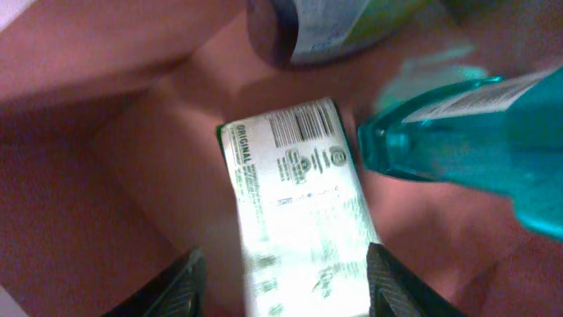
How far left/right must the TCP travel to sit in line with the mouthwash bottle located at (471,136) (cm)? right by 4.5
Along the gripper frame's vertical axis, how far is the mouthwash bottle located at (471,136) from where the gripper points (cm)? up by 4.8
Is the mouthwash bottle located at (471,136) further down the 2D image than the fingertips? no
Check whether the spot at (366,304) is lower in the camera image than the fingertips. yes
